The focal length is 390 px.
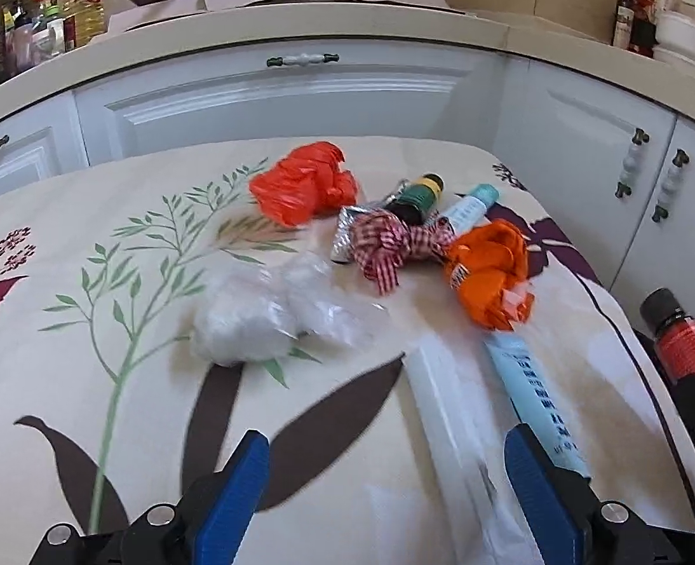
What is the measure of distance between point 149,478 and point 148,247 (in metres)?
0.169

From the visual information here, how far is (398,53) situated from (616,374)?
65.1 cm

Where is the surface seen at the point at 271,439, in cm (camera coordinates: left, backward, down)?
(2.9, -13.3, 5.7)

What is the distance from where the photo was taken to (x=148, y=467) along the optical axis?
121 mm

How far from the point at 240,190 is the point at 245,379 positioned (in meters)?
0.199

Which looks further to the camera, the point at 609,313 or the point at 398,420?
the point at 609,313

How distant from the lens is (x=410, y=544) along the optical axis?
0.101 m

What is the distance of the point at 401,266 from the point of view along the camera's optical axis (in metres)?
0.218

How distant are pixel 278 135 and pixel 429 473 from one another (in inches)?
25.18

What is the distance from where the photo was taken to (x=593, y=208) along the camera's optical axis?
1.828ft

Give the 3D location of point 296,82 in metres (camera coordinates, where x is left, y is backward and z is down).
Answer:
(0.092, -0.604, -0.344)

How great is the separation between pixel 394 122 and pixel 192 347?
2.130ft

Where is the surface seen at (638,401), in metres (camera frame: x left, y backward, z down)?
(-0.135, -0.137, 0.051)

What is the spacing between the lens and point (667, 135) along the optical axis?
0.381m

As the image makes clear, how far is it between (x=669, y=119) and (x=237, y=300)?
0.584m

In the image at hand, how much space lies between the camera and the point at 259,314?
0.143 m

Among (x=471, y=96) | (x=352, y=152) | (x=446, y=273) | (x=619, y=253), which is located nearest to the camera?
(x=446, y=273)

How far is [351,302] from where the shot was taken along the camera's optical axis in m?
0.162

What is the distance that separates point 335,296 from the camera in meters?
0.157

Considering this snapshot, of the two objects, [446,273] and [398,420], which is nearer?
[398,420]

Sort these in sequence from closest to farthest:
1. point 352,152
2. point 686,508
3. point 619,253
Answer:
point 686,508 → point 352,152 → point 619,253

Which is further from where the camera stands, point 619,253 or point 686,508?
point 619,253

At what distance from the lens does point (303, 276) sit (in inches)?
5.99
